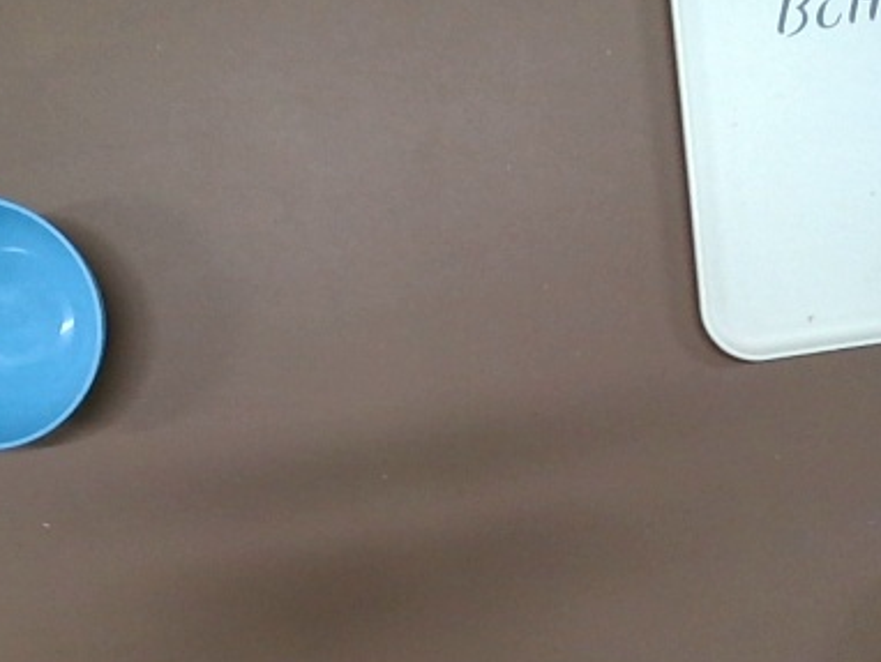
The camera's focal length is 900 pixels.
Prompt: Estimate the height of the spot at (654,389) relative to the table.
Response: 0 millimetres

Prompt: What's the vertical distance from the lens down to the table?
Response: 521 millimetres

